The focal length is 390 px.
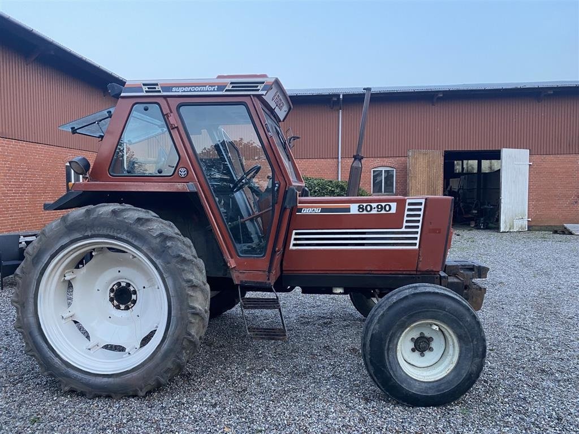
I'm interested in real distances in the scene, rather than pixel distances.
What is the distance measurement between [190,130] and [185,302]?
1.39m

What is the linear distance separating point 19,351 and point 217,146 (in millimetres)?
2736

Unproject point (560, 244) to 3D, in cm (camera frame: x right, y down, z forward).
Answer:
(818, 83, 1163)

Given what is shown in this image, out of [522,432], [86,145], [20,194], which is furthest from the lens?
[86,145]

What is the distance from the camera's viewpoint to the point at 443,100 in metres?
14.9

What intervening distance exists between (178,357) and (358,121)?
45.2 ft

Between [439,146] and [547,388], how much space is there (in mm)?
13262

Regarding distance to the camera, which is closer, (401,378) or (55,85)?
(401,378)

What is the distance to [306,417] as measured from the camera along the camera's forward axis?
105 inches

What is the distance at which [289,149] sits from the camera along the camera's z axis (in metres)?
3.95

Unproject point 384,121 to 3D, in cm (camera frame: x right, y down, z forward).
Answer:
(371, -373, 1509)

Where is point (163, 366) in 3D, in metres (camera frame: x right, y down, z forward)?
(-0.90, 1.06, 2.73)

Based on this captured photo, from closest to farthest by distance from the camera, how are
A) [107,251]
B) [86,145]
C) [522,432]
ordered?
[522,432] → [107,251] → [86,145]

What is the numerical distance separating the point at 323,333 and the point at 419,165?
38.9 ft

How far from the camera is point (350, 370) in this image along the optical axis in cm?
332

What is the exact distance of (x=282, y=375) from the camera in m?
3.25

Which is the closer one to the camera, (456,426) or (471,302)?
(456,426)

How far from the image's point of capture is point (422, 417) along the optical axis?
2660mm

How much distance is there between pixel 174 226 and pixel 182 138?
74 centimetres

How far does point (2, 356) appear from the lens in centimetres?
353

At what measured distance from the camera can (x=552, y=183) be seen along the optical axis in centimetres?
1505

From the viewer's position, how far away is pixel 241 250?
10.5ft
